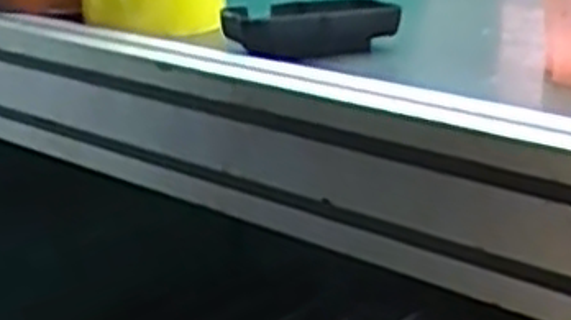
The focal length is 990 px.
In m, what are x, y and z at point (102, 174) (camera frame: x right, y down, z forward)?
(-0.114, 0.009, 0.624)

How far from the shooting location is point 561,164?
40.0 cm

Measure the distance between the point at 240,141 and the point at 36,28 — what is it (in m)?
0.218

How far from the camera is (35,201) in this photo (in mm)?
710

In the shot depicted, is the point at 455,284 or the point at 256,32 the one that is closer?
the point at 455,284

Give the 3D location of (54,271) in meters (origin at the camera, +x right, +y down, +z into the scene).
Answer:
(-0.183, 0.089, 0.800)

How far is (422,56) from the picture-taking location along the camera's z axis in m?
1.224

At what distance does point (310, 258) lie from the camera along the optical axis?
112.2 centimetres

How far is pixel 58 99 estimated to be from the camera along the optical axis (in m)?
0.631

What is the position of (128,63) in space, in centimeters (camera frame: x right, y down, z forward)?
(-9.2, -5.7, 58.8)

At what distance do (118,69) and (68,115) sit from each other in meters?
0.059

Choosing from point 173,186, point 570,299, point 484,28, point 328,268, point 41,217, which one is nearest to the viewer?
point 570,299

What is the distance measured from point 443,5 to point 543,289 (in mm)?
816

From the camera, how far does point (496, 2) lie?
49.67 inches

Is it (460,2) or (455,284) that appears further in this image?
(460,2)

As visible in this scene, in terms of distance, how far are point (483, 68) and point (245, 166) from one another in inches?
32.89

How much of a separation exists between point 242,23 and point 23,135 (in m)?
0.184

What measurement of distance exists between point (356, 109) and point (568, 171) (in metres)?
0.117

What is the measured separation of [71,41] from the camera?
0.626m

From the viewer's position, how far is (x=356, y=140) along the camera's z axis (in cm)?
46.3

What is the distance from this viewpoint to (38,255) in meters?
0.768

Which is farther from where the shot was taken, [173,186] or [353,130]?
[173,186]

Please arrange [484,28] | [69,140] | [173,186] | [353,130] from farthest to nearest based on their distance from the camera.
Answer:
[484,28]
[69,140]
[173,186]
[353,130]
